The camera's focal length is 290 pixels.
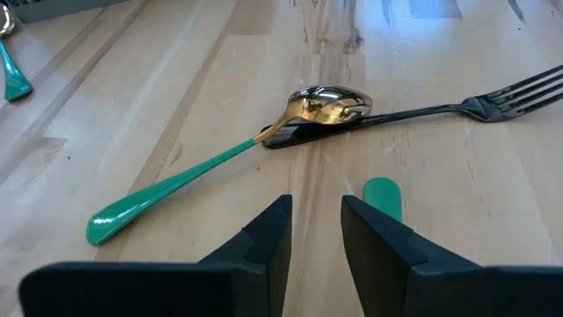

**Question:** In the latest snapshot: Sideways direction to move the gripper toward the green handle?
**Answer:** right

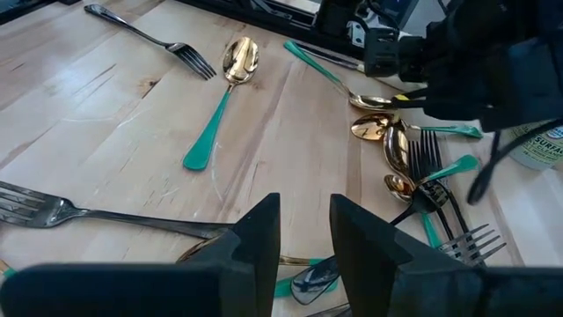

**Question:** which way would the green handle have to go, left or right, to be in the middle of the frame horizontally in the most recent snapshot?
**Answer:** right

